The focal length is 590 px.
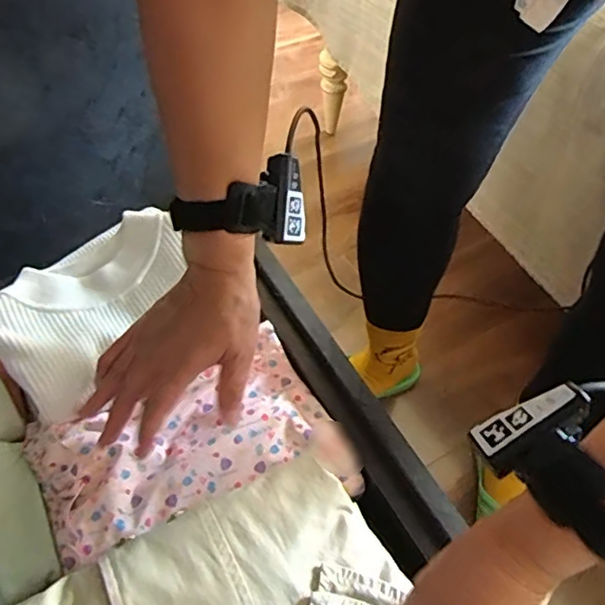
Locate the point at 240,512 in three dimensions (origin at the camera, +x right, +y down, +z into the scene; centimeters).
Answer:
(-4.4, 14.9, 41.7)

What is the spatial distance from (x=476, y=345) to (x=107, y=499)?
0.77 metres

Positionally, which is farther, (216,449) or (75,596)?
(216,449)

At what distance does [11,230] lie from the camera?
0.62m

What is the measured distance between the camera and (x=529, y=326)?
40.91 inches

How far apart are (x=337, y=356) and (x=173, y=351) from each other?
15.8 centimetres

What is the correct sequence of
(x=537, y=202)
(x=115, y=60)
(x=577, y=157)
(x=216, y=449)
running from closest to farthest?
(x=216, y=449) < (x=115, y=60) < (x=577, y=157) < (x=537, y=202)

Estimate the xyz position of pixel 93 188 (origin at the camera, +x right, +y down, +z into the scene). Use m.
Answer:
(-0.236, -0.128, 0.660)

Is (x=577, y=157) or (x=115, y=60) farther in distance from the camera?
(x=577, y=157)

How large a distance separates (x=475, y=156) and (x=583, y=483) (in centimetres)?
37.9

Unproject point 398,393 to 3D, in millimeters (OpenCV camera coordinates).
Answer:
(168, 159, 1023)

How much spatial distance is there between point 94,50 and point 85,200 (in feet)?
0.55

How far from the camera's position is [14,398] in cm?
51.7

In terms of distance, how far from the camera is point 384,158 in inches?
24.49

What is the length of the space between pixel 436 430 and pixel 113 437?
25.26 inches

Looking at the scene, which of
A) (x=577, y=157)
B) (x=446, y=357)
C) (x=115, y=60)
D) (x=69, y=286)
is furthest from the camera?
(x=446, y=357)

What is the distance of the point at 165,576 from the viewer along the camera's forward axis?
38.7 cm

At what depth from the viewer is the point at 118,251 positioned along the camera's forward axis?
0.54 metres

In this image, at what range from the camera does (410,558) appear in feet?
1.51

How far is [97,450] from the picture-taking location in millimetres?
459

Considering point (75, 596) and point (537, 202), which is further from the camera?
point (537, 202)

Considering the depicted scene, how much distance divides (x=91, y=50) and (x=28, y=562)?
0.45 m

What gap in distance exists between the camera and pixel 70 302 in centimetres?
52.1
